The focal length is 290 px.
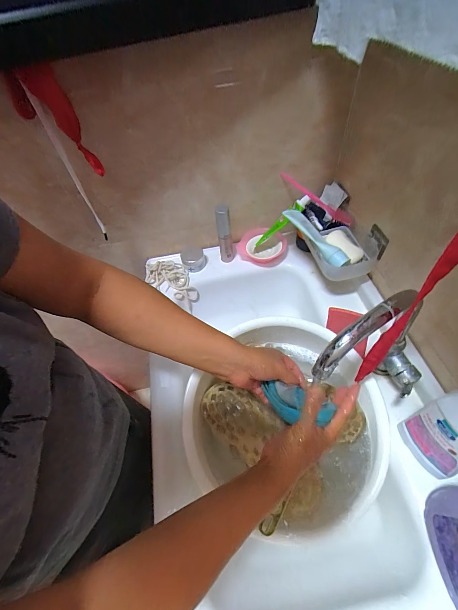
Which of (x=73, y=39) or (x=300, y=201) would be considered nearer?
(x=73, y=39)

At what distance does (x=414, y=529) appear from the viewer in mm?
437

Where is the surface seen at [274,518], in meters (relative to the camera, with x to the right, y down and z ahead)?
(0.067, 0.311, 0.420)

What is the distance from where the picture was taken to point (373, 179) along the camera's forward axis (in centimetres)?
56.0

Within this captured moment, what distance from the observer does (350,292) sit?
649 mm

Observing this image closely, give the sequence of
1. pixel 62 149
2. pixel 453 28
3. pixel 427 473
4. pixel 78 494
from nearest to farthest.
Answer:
pixel 453 28, pixel 78 494, pixel 427 473, pixel 62 149

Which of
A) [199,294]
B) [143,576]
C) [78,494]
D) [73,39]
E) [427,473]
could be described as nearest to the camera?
[143,576]

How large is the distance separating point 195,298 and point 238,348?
34.5 cm

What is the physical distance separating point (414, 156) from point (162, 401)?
23.68 inches

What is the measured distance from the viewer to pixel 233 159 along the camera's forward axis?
0.61 metres

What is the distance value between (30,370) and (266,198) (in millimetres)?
594

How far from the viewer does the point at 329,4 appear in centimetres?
37.0

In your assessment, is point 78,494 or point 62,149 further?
point 62,149

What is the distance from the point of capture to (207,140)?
56.7cm

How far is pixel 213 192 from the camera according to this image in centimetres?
65.2

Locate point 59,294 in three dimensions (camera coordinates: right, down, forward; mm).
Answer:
(-196, -12, 334)

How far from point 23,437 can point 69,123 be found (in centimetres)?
47.3

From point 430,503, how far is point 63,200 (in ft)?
2.69

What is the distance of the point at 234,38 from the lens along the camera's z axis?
0.40m

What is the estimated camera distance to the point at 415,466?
466 mm

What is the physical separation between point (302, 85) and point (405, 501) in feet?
2.40

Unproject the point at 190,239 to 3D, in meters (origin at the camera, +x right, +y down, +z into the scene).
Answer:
(-0.099, -0.165, 0.729)
